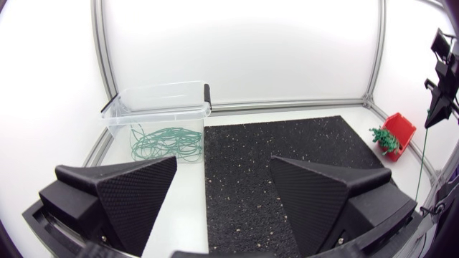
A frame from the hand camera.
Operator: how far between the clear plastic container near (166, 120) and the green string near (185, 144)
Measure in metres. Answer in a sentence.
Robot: Between the clear plastic container near (166, 120) and the green string near (185, 144), the distance is 0.09 m.
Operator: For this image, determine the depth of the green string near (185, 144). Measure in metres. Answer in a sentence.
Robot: From the lens, the green string near (185, 144) is about 0.39 m away.
